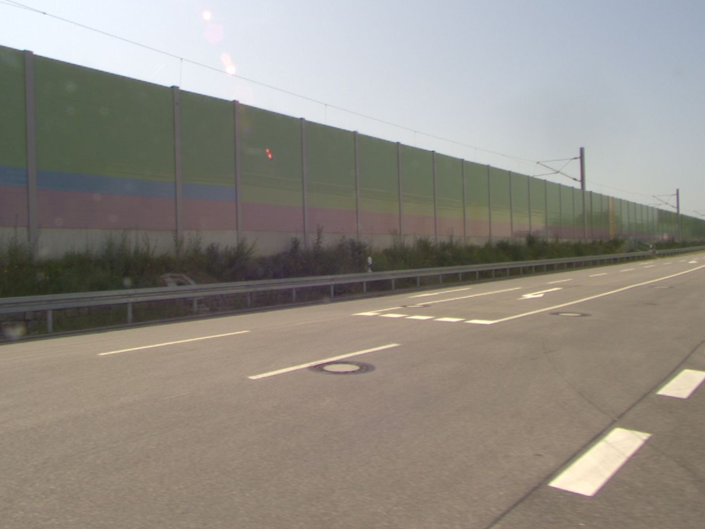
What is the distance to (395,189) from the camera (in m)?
29.8

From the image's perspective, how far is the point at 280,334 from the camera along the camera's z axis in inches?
405

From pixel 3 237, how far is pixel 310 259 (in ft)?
37.9

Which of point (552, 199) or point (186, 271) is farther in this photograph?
point (552, 199)

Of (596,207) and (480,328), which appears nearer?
(480,328)

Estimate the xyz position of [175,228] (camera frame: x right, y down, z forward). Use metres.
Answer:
(-5.83, -1.14, 18.75)

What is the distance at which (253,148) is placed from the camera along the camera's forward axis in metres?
21.7

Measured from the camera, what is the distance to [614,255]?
58.2 m

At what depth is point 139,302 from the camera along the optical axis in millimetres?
14162

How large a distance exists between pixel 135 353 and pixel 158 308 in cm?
731

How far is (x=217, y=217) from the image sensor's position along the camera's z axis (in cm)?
2020

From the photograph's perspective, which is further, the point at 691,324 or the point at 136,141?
the point at 136,141

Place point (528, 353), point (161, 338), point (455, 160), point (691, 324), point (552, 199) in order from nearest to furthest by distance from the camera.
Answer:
point (528, 353)
point (161, 338)
point (691, 324)
point (455, 160)
point (552, 199)

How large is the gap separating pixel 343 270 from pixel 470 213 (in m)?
15.4

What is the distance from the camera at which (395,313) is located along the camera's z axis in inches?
548

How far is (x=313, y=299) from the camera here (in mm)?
20200

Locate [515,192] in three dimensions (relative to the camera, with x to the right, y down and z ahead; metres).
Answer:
(11.66, -5.04, 43.01)

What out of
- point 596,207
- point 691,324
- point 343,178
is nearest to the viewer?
point 691,324

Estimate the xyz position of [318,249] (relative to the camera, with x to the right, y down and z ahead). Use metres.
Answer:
(-1.45, -0.57, 24.05)

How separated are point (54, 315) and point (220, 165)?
27.7 feet

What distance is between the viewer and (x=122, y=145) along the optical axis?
17.2 meters

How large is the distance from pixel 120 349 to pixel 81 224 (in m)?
8.53

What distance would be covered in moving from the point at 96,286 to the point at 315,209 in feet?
36.4
